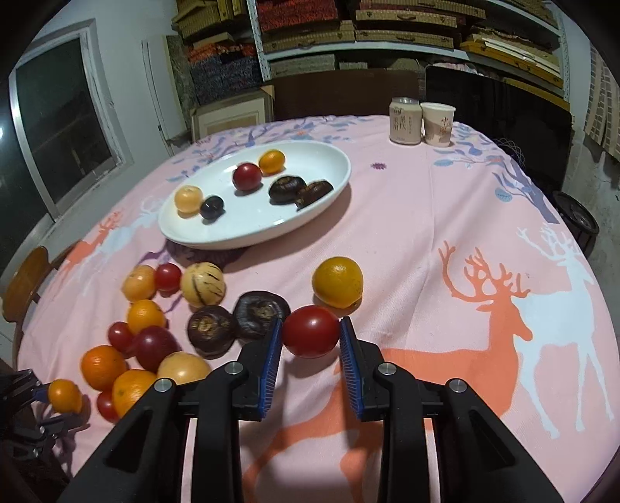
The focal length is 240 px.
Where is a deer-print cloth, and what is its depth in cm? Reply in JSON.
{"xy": [484, 310], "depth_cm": 14.9}
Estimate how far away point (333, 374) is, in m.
0.127
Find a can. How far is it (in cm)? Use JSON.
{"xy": [405, 121], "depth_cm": 36.1}
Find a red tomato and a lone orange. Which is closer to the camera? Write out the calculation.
Red tomato: at (311, 331), depth ≈ 11.7 cm
Lone orange: at (338, 283), depth ≈ 15.9 cm
Depths: 11.7 < 15.9
Answer: red tomato
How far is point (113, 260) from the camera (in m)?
0.266
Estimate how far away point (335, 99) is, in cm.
108.5
